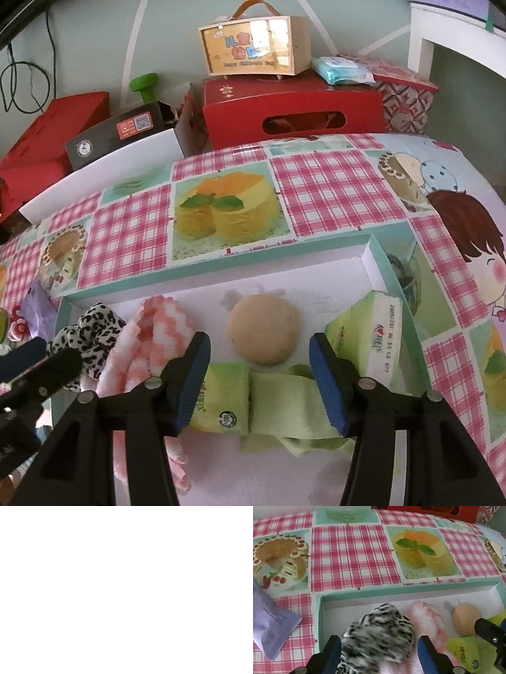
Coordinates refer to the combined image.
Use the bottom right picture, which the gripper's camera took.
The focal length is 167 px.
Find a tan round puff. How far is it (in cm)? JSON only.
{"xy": [466, 617], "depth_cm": 20.8}
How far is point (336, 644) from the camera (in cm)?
11.4
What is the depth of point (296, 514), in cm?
25.8
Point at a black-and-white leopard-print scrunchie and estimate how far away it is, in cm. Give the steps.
Position in the image: (376, 641)
Opposite edges: (355, 621), (381, 663)
Span in pixels = sqrt((381 - 355)^2 + (663 - 621)^2) = 49 px
Physical span: about 4.4 cm
Distance = focal length * physical span / span in pixels = 167 * 4.4 / 49 = 15.0 cm
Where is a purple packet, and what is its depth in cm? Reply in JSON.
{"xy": [262, 616], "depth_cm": 15.5}
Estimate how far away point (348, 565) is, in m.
0.227
